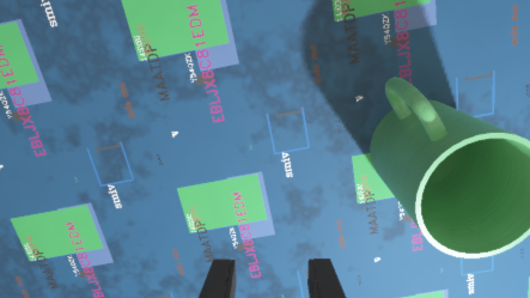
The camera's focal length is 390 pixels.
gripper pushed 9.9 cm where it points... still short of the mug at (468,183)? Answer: yep
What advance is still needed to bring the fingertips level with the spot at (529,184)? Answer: 11.4 cm
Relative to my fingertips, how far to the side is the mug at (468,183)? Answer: 15.4 cm right
